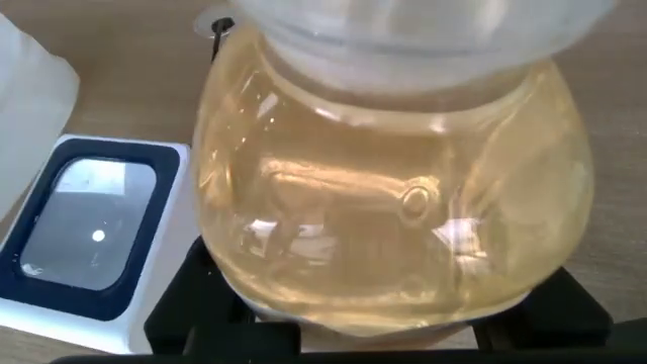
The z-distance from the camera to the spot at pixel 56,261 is 17.6cm.
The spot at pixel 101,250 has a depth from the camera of 17.3cm.
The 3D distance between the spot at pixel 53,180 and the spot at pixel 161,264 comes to 9.5cm.
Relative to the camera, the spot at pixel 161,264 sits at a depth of 17.1cm.
